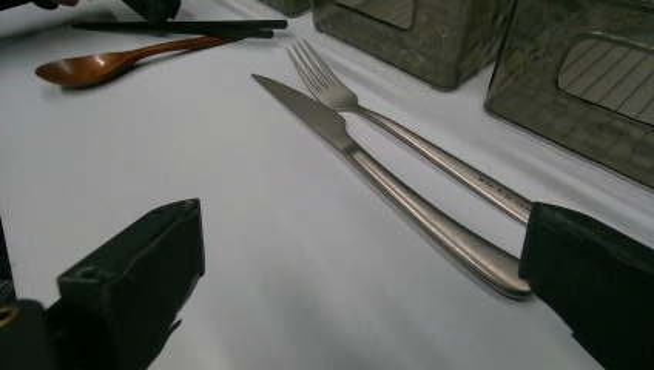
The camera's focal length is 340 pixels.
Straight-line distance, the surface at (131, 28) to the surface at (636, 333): 16.5 inches.
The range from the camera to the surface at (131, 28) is 13.3 inches.
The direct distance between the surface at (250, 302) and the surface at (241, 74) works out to 7.3 inches.
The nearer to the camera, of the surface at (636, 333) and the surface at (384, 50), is the surface at (636, 333).
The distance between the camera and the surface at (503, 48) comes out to 7.1 inches.
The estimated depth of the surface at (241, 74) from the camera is 10.4 inches.
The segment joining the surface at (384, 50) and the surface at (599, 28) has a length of 5.2 inches.
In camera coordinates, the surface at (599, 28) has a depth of 5.6 inches.
